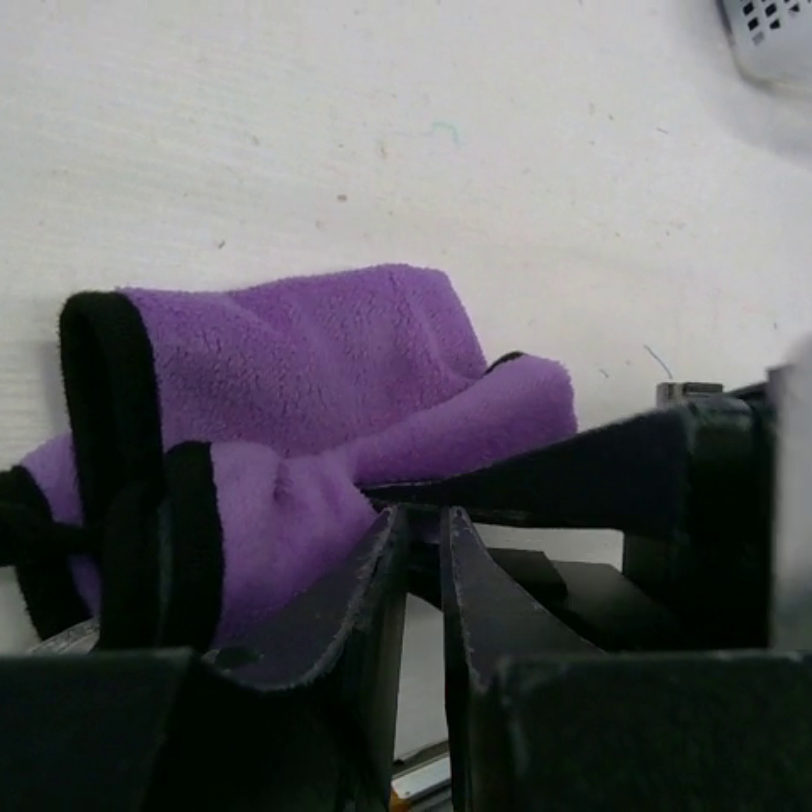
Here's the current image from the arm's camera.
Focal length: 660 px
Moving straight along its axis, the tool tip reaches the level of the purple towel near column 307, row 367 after 1.9 inches.
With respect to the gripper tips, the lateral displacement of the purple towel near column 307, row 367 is 1.3 inches left.
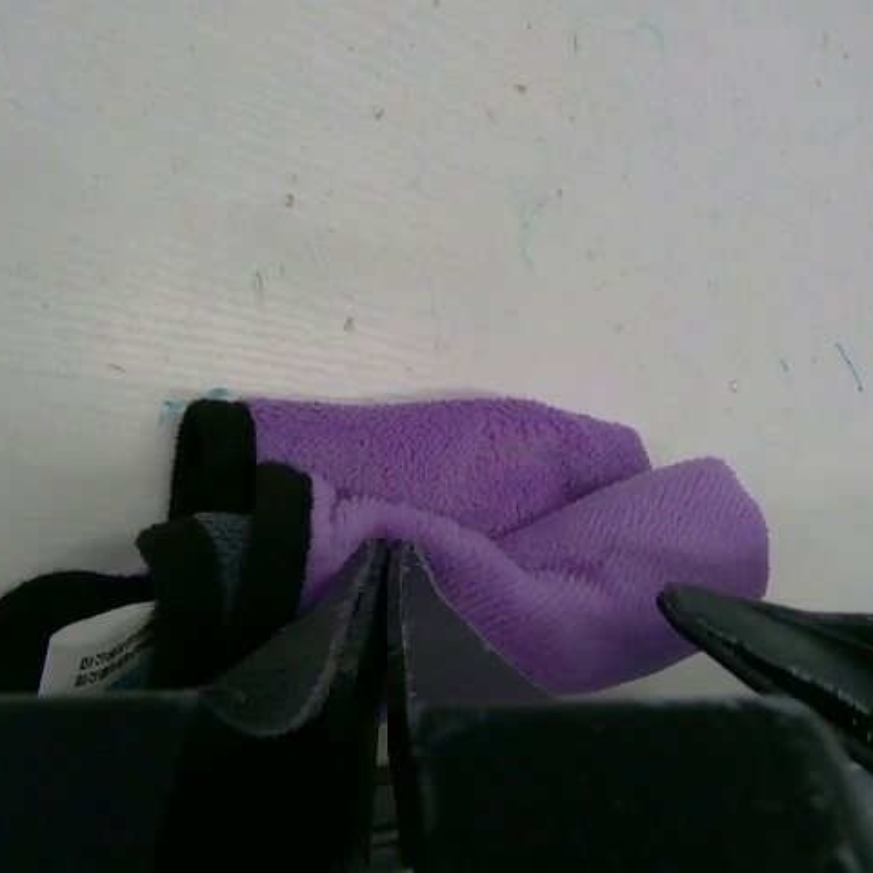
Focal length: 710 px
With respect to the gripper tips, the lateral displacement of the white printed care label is 1.7 inches left.
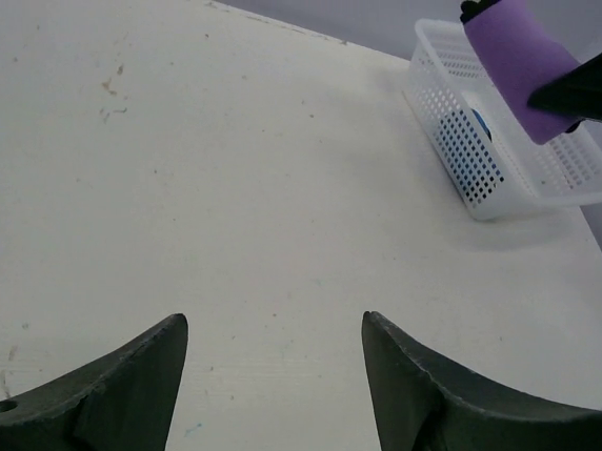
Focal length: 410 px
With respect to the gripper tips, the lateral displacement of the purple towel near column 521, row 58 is 9.0 inches right.
